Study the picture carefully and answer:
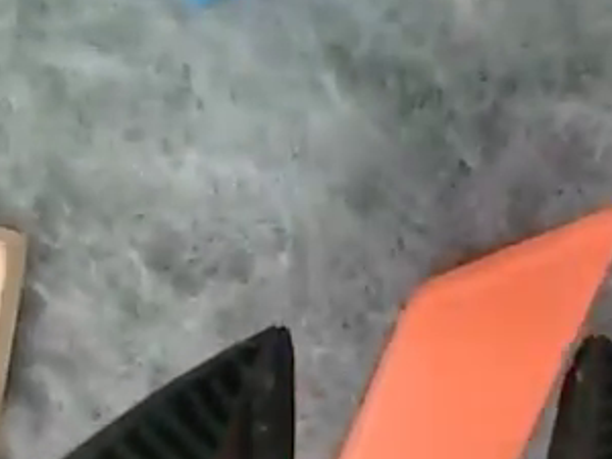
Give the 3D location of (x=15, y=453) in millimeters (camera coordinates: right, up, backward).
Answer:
(-49, -38, -160)

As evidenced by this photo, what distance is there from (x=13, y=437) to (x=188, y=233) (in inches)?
1.84

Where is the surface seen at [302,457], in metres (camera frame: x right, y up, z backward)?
(0.000, -0.039, -0.158)

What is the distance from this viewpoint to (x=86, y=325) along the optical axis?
0.155 meters

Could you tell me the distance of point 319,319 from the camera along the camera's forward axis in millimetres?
152

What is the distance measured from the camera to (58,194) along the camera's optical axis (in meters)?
0.151

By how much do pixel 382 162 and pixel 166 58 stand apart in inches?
1.49

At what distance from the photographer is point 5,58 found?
0.147 m

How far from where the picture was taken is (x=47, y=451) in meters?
0.160

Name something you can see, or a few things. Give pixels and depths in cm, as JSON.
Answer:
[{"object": "orange parallelogram", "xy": [470, 368], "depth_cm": 14.4}]

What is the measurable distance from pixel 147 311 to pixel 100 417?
2.1cm

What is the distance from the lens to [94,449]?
4.01 inches

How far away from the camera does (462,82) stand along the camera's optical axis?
14.3 cm

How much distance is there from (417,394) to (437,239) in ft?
0.082

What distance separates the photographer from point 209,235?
0.495 feet
